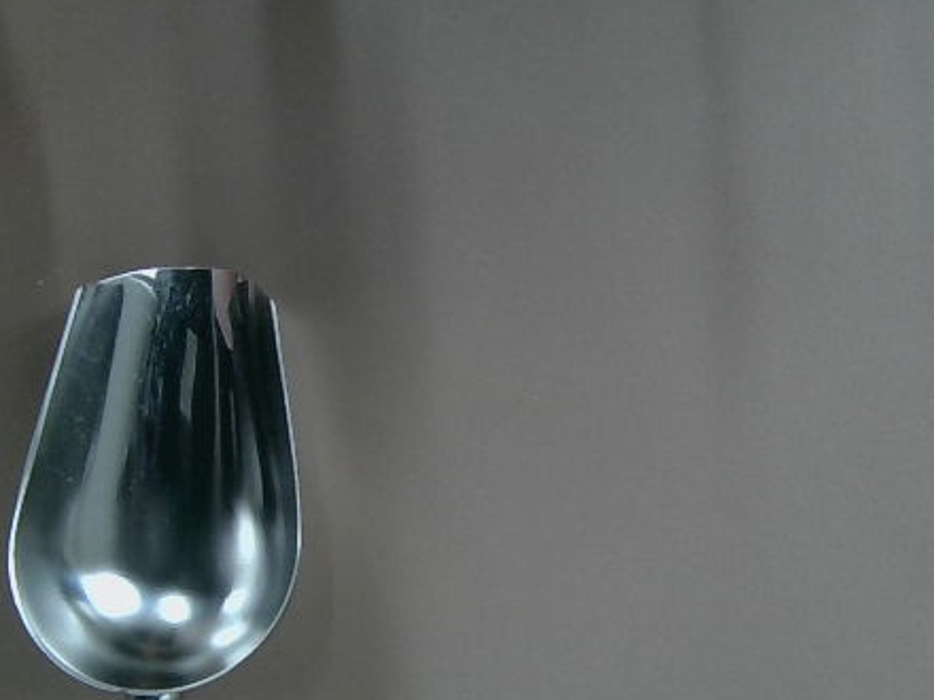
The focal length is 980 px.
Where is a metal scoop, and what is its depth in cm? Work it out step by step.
Location: (153, 537)
Opposite edges: (11, 585), (259, 642)
Apparent size = sqrt((259 - 11)^2 + (642 - 585)^2) = 254 px
True size: about 8.5 cm
Depth = focal length * true size / apparent size = 980 * 8.5 / 254 = 32.8 cm
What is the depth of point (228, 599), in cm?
33.6
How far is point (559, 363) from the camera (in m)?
0.352
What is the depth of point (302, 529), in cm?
36.3
